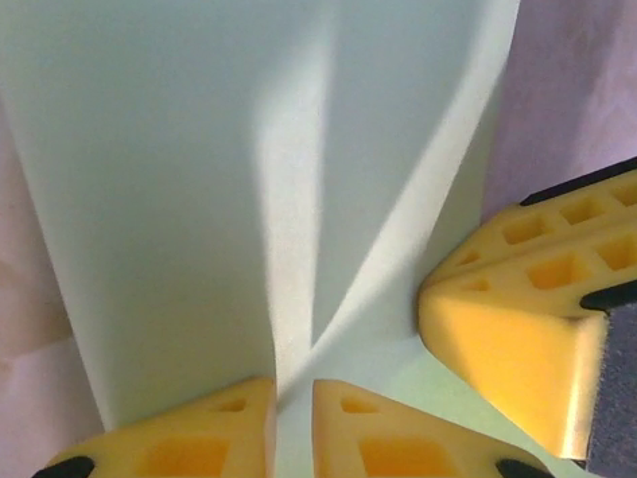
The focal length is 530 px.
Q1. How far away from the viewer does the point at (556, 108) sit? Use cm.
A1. 15.5 centimeters

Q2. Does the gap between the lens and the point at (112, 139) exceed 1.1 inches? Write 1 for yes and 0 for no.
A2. 1

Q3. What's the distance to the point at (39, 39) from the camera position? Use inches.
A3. 2.4 inches

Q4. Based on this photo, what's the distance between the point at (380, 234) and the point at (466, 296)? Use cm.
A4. 2.1 centimeters

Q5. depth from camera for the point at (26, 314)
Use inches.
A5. 2.6 inches

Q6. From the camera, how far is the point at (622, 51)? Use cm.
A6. 18.0 centimeters

